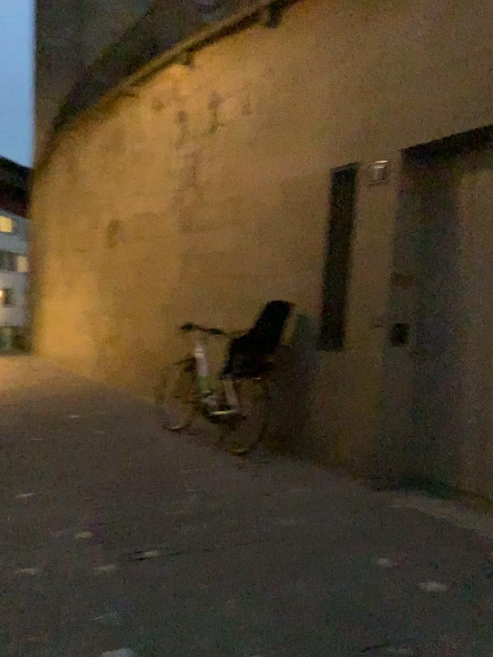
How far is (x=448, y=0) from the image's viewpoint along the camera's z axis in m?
4.28

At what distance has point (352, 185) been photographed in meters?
4.94

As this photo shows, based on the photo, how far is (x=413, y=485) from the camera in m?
4.78

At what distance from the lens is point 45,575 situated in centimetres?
329

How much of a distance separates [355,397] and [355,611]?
6.90ft

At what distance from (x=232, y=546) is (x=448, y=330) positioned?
200 cm

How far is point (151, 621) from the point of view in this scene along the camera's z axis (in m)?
2.83

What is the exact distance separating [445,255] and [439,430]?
1.16m

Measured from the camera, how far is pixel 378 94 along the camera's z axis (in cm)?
478

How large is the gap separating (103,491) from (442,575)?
2.35 metres

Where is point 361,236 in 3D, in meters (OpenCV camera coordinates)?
(0.82, -0.65, 4.89)

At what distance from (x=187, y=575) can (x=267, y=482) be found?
5.50 ft

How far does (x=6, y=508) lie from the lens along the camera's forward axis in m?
4.32

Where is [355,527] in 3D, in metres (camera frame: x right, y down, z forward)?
(0.64, 1.17, 3.98)

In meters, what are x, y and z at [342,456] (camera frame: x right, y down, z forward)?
(0.69, 0.93, 4.93)

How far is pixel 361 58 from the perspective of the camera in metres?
4.95

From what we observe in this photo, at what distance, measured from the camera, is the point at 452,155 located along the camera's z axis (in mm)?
4493
